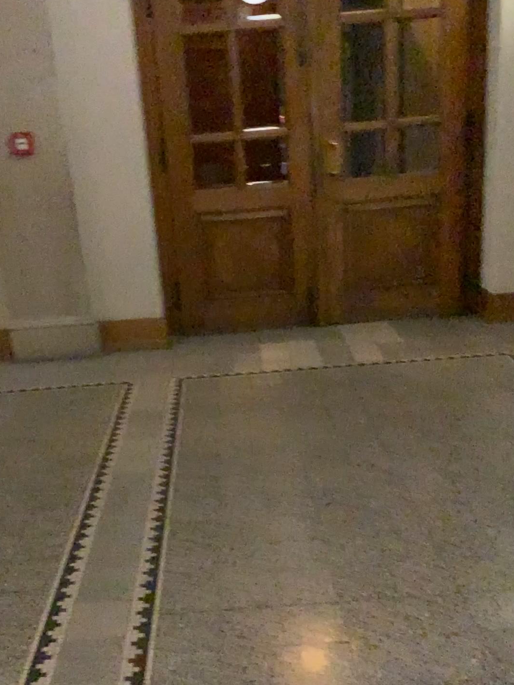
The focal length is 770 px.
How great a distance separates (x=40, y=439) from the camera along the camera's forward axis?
4.01 m

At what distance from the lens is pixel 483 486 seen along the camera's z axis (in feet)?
10.7

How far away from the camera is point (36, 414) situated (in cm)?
438

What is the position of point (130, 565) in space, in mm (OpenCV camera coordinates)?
(-468, 828, 2801)

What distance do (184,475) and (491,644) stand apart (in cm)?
162

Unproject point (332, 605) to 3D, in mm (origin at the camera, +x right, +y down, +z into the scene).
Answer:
(248, 866, 2509)

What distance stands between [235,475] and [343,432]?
69 cm

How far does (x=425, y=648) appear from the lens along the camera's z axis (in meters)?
2.28

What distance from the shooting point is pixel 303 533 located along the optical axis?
9.73 feet

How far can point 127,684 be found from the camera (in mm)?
2184

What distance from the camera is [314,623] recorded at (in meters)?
2.42

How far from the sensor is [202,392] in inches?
180

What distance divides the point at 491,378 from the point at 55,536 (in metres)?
2.66

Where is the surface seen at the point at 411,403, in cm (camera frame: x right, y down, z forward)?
(84, 34, 420)

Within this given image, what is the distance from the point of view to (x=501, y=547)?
9.16 ft
